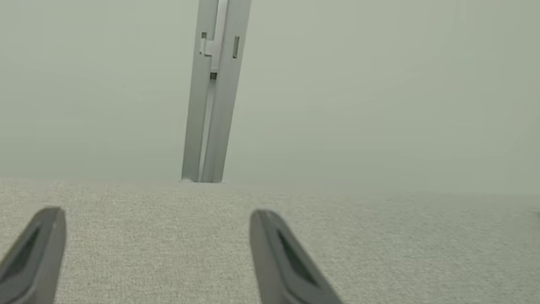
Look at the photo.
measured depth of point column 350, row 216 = 50.4 cm
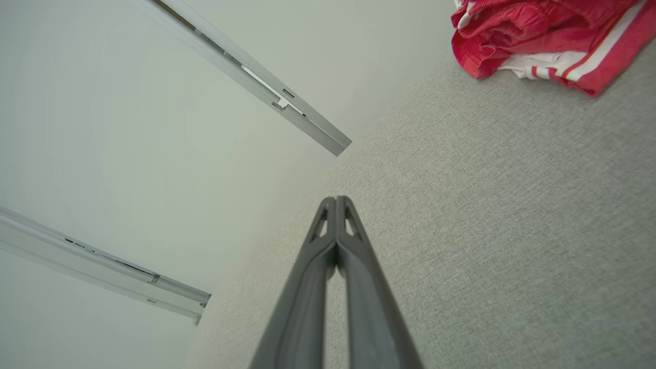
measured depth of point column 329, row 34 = 62.7 cm
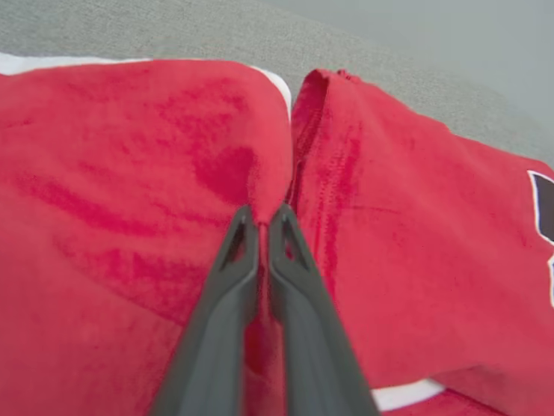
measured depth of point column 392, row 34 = 57.7 cm
